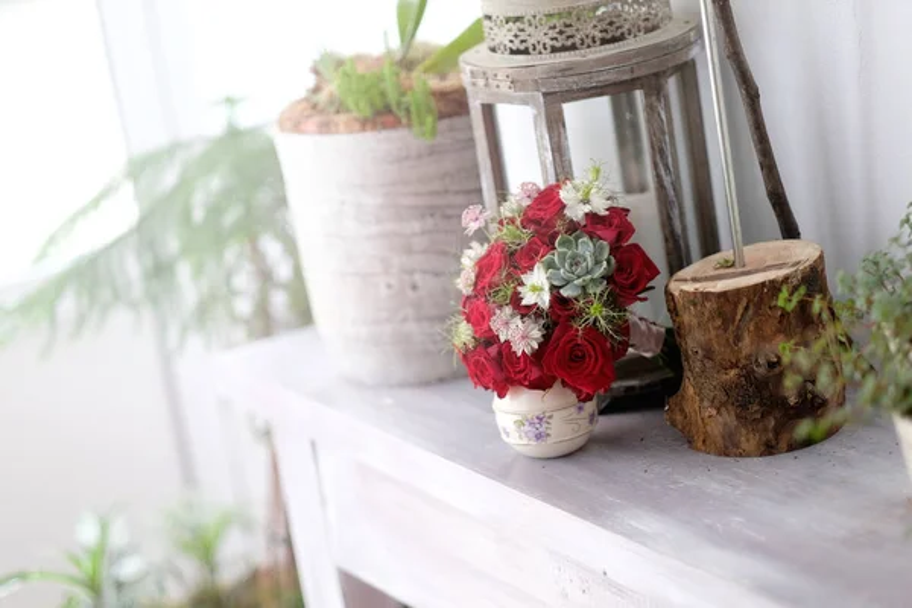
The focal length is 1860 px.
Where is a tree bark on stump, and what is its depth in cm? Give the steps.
Pixel: (745, 350)
Endpoints: (730, 455), (760, 243)
Size in pixels = √((760 - 730)² + (455 - 243)²) = 214 px
Real size ≈ 18.3 cm
Distance = focal length · real size / size in pixels = 1860 · 18.3 / 214 = 159.1 cm
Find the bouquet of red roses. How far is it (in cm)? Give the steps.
Pixel: (549, 289)
Endpoints: (503, 395), (598, 171)
Size in pixels = √((598 - 503)² + (395 - 171)²) = 243 px
Real size ≈ 21.2 cm
Distance = focal length · real size / size in pixels = 1860 · 21.2 / 243 = 162.3 cm
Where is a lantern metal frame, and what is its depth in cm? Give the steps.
Pixel: (604, 82)
Endpoints: (461, 64), (707, 155)
Size in pixels = √((707 - 461)² + (155 - 64)²) = 262 px
Real size ≈ 23.8 cm
Distance = focal length · real size / size in pixels = 1860 · 23.8 / 262 = 169.0 cm
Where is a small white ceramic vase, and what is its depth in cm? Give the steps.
Pixel: (544, 421)
Endpoints: (496, 417), (595, 424)
Size in pixels = √((595 - 496)² + (424 - 417)²) = 99 px
Real size ≈ 8.9 cm
Distance = focal length · real size / size in pixels = 1860 · 8.9 / 99 = 167.2 cm
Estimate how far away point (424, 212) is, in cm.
187.6
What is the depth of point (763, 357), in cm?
158.0
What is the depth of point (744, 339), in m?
1.577
